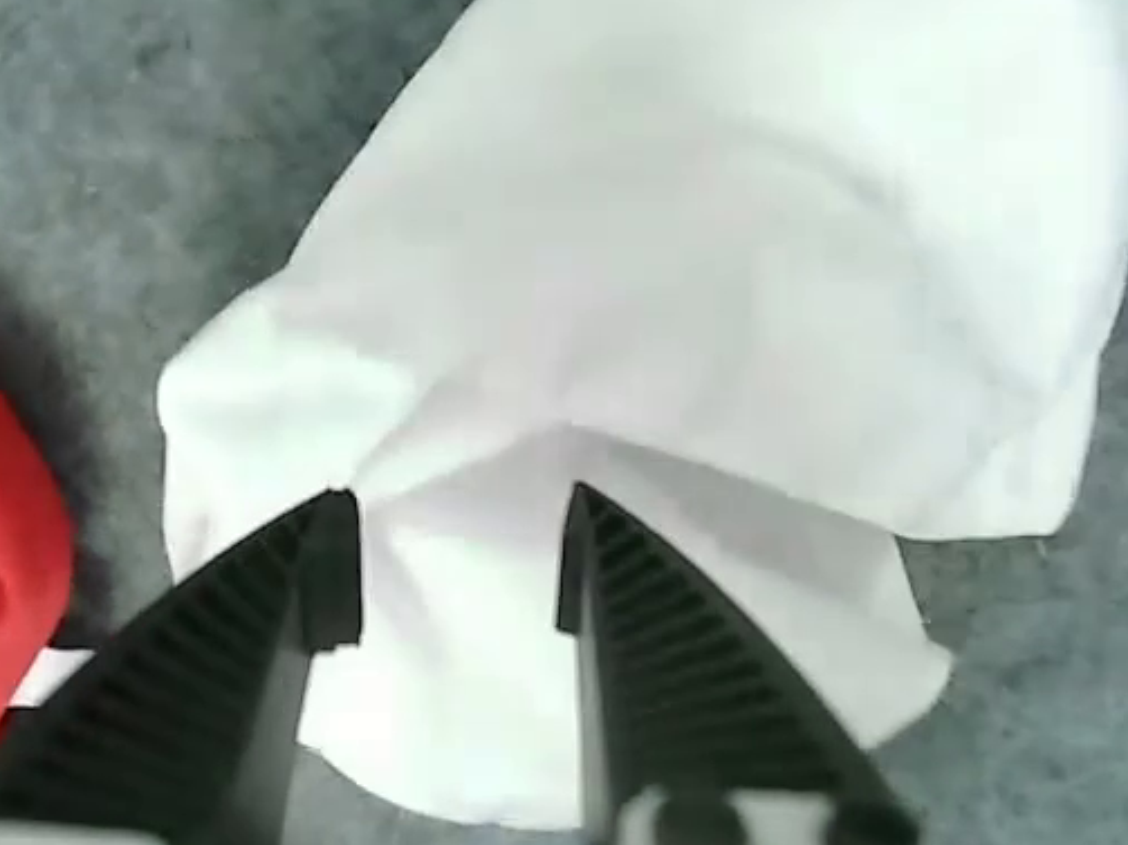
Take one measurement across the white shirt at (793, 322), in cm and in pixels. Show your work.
Real size ≈ 16.7 cm
Edges: (207, 322), (1111, 322)
Size in pixels = 1111 − 207 = 904 px
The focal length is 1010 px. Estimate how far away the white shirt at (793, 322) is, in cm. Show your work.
Distance = focal length × real size / size in pixels = 1010 × 16.7 / 904 = 18.7 cm
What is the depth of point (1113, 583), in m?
0.219
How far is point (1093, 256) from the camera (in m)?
0.180
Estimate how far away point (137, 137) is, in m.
0.199
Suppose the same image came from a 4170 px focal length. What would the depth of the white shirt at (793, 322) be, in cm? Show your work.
Distance = focal length × real size / size in pixels = 4170 × 16.7 / 904 = 77.0 cm
